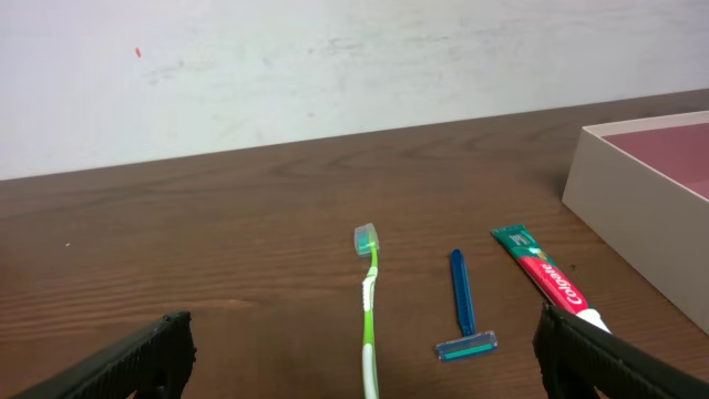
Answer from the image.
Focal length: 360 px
gap between jaw tips and the toothbrush at 366,233?
279 millimetres
If the end effector travels 100 millimetres straight along where it's pointed, does it stop short of the toothpaste tube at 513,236? Write 1 for yes and 0 for no.
1
gripper has to go left to reach the toothpaste tube? Write 1 for yes and 0 for no.
0
